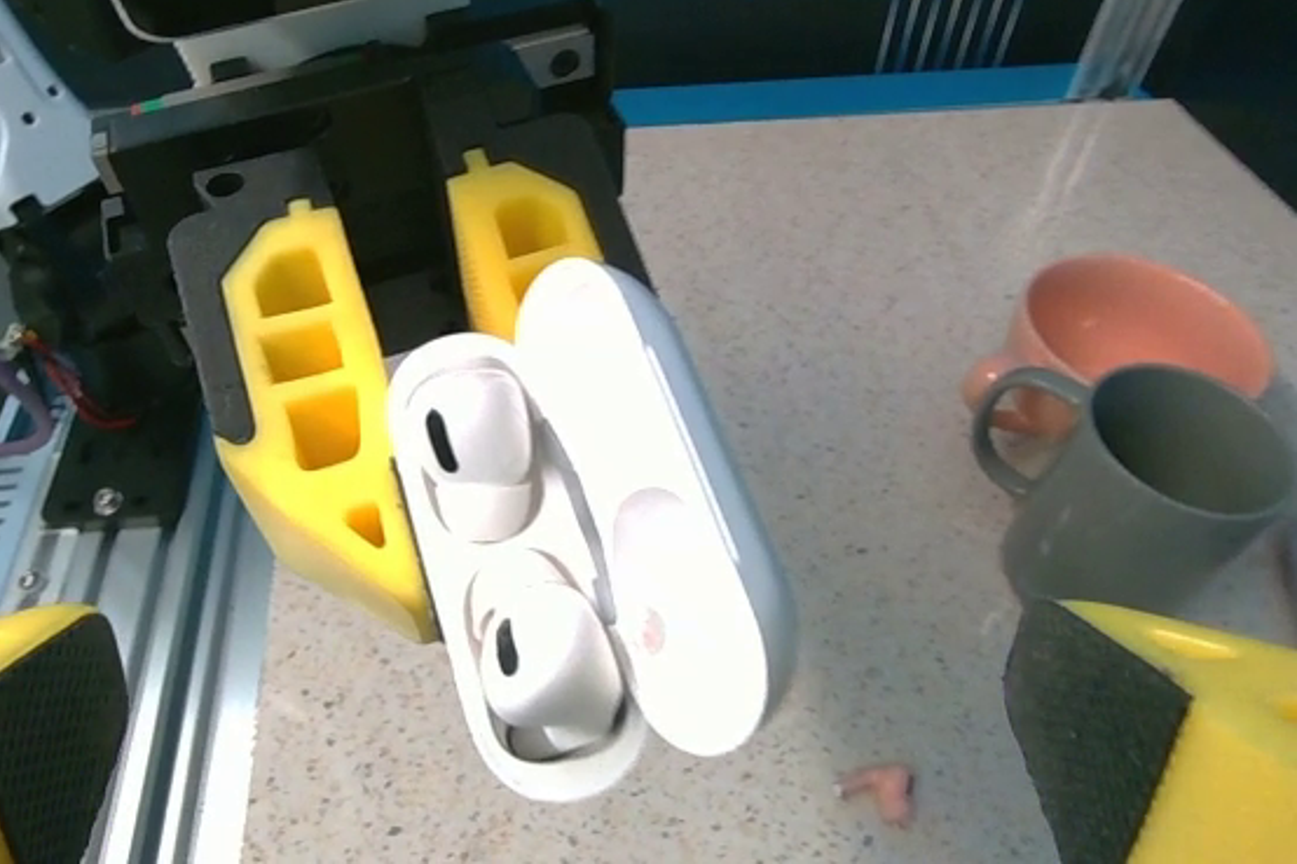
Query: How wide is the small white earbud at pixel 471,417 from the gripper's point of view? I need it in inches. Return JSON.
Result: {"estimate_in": 0.5}
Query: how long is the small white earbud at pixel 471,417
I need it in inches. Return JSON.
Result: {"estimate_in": 0.8}
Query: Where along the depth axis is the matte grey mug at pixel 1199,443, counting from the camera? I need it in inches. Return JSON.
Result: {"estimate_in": 15.6}
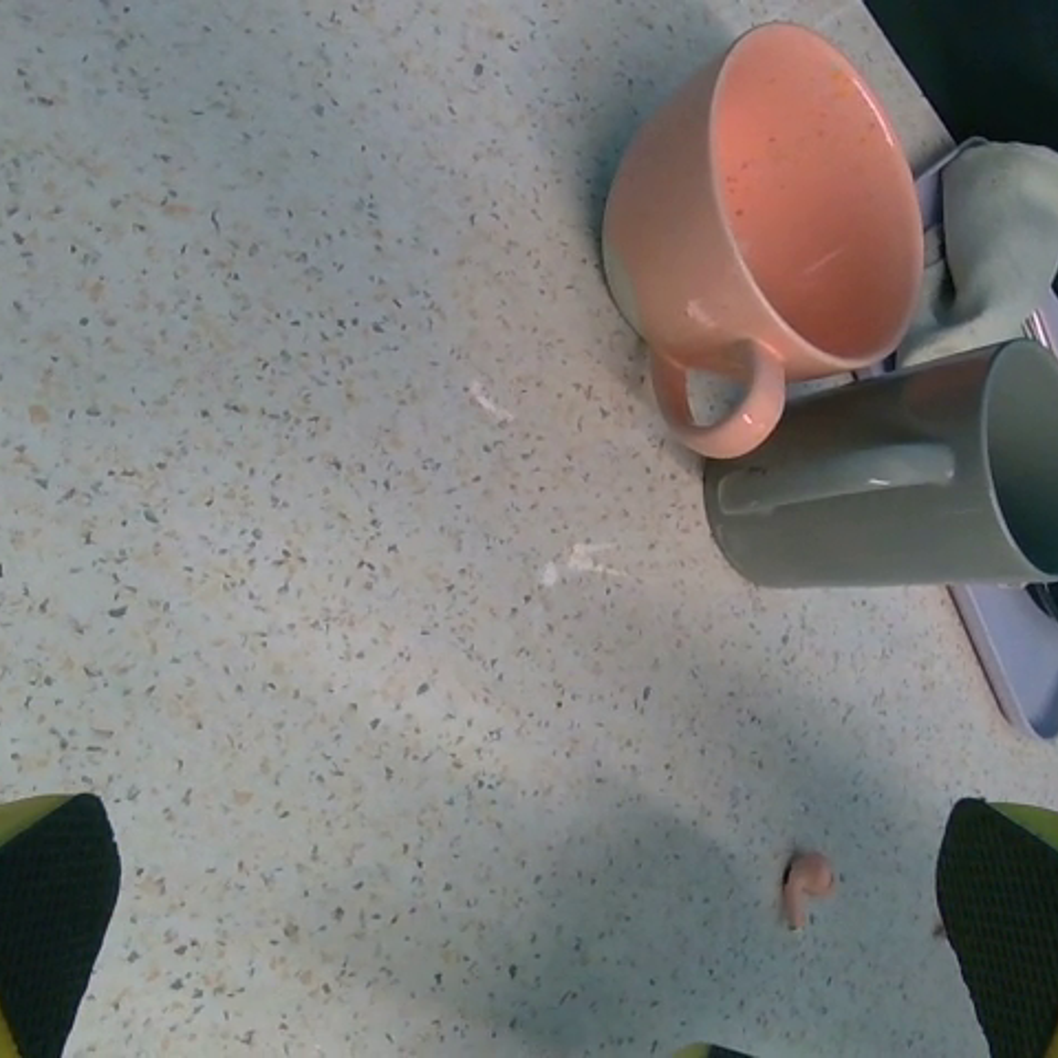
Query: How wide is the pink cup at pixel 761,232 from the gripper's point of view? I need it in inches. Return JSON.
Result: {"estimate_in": 4.8}
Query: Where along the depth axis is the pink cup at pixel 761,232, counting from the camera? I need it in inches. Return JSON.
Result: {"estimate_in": 13.4}
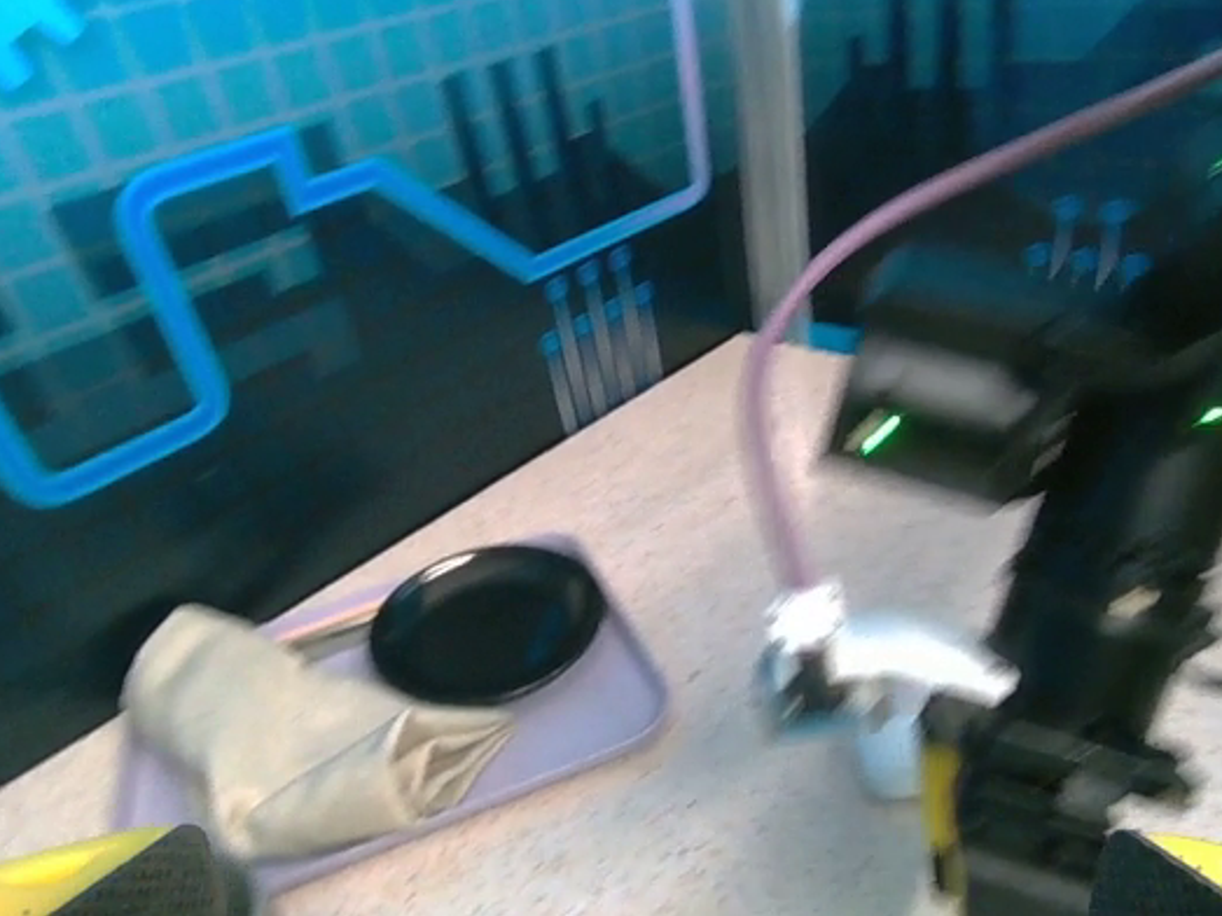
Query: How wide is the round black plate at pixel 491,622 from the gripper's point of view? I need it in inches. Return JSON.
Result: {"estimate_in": 5.6}
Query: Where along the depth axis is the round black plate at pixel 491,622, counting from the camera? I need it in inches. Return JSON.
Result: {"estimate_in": 22.8}
